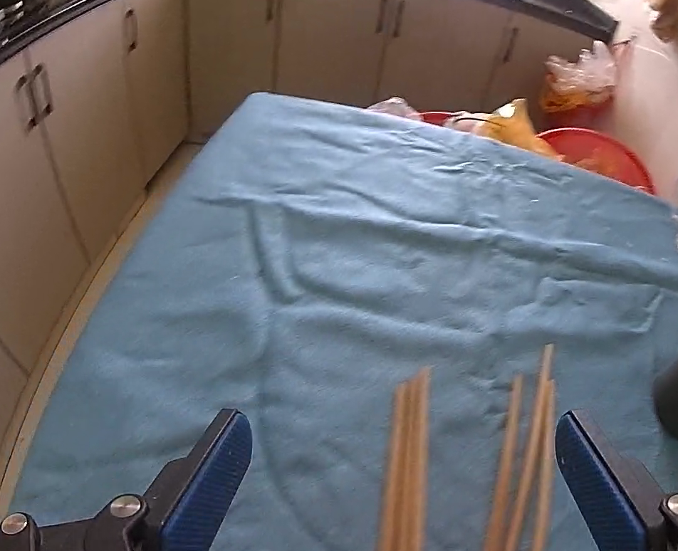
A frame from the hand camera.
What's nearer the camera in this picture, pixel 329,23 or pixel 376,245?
pixel 376,245
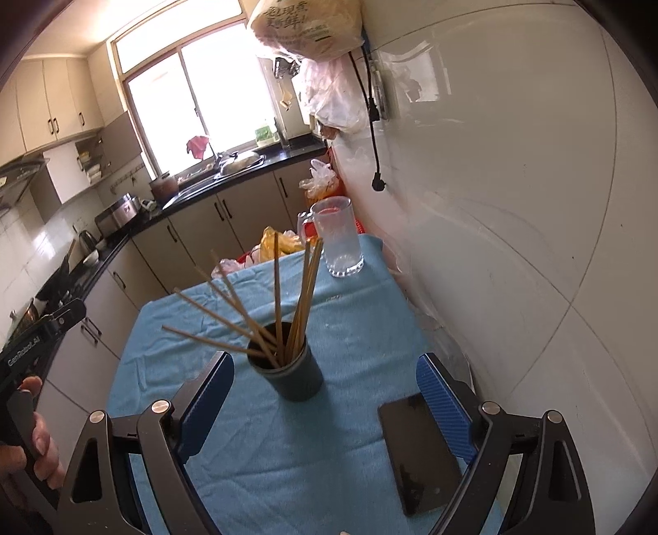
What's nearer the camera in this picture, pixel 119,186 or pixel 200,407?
pixel 200,407
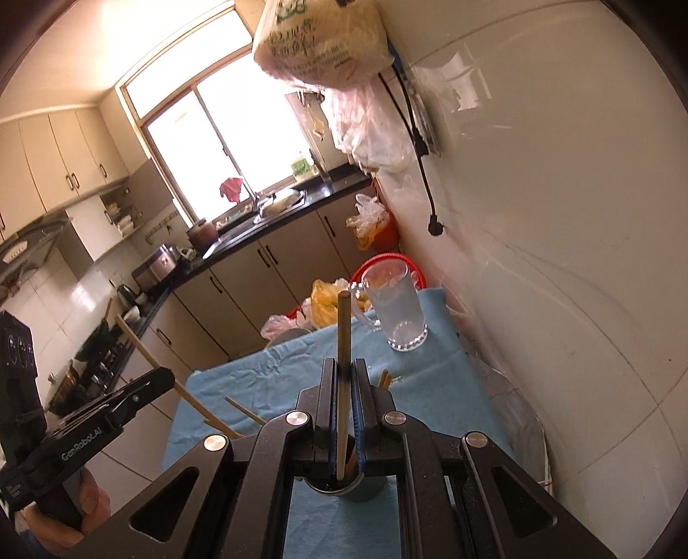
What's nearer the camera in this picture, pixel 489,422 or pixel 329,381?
pixel 329,381
